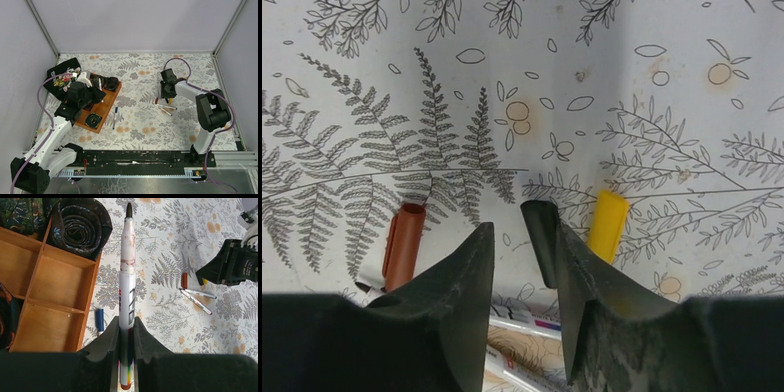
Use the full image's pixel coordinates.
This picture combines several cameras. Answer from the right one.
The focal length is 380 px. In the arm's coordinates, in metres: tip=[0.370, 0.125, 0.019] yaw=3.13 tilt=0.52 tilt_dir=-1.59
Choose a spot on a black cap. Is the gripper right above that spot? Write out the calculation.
Black cap: at (539, 234)
Spot straight below the gripper: (524, 217)
Offset right in the image ≈ 0.007 m
Offset up in the image ≈ -0.006 m
Image right, in the arm's axes = (cos(yaw), sin(yaw)) = (cos(3.13), sin(3.13)) = (-1.000, 0.012)
Image up, in the arm's axes = (-sin(yaw), cos(yaw)) = (-0.012, -1.000)
Move = offset right × image right + offset up × image up = 0.007 × (-1.000, 0.012) + (-0.006) × (-0.012, -1.000) = (-0.007, 0.006) m
New position = tip + move = (0.370, 0.125) + (-0.007, 0.006) = (0.363, 0.131) m
Length of the move = √((-0.007)² + 0.006²) = 0.009 m
Lined up (within 0.02 m)? 0.009 < 0.02, so yes
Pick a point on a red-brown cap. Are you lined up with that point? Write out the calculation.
Red-brown cap: at (403, 243)
Spot straight below the gripper: (524, 217)
Offset right in the image ≈ -0.050 m
Offset up in the image ≈ -0.009 m
Image right, in the arm's axes = (cos(yaw), sin(yaw)) = (cos(3.13), sin(3.13)) = (-1.000, 0.012)
Image up, in the arm's axes = (-sin(yaw), cos(yaw)) = (-0.012, -1.000)
Move = offset right × image right + offset up × image up = -0.050 × (-1.000, 0.012) + (-0.009) × (-0.012, -1.000) = (0.050, 0.008) m
New position = tip + move = (0.370, 0.125) + (0.050, 0.008) = (0.420, 0.133) m
Length of the move = √(0.050² + 0.008²) = 0.051 m
Lined up (within 0.02 m)? 0.051 ≥ 0.02, so no
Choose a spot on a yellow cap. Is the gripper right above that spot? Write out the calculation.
Yellow cap: at (607, 223)
Spot straight below the gripper: (524, 217)
Offset right in the image ≈ 0.035 m
Offset up in the image ≈ -0.002 m
Image right, in the arm's axes = (cos(yaw), sin(yaw)) = (cos(3.13), sin(3.13)) = (-1.000, 0.012)
Image up, in the arm's axes = (-sin(yaw), cos(yaw)) = (-0.012, -1.000)
Move = offset right × image right + offset up × image up = 0.035 × (-1.000, 0.012) + (-0.002) × (-0.012, -1.000) = (-0.035, 0.002) m
New position = tip + move = (0.370, 0.125) + (-0.035, 0.002) = (0.335, 0.127) m
Length of the move = √((-0.035)² + 0.002²) = 0.035 m
Lined up (within 0.02 m)? 0.035 ≥ 0.02, so no
